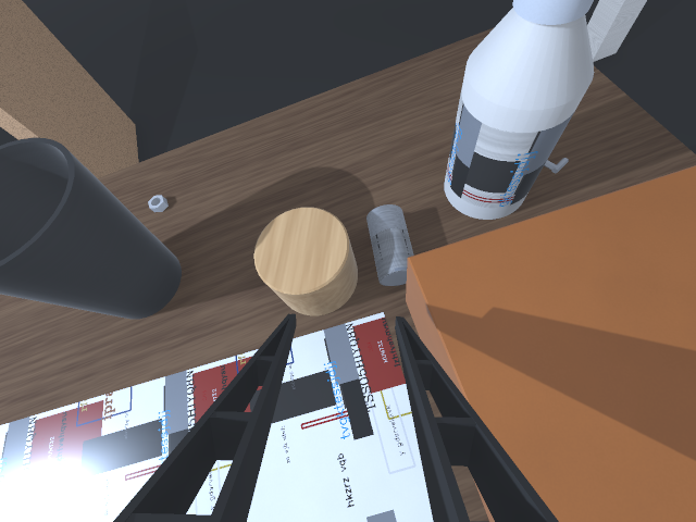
The battery @ (389, 244) is to the right of the end effector, true?
Yep.
By how much should the gripper move forward to bring its tips level with the battery @ (389, 244)?
The battery @ (389, 244): 98 millimeters.
how far is the hand from the point at (99, 189) at the finger tips
Around 158 millimeters to the point at (99, 189).
In the end effector's frame, what displacement reaches the hex key @ (557, 166)?
Roughly 154 millimeters right, 43 millimeters up and 149 millimeters forward.
Sideways move to line up with the cup @ (76, 239), please.
About 133 millimeters left, I think.
Still short of the box @ (579, 347) after the jaws advance 20 millimeters straight ahead?
Nope.
Which way, and how far, should the hand shift sideways to be centered on the box @ (579, 347)?
From here, 94 millimeters right.
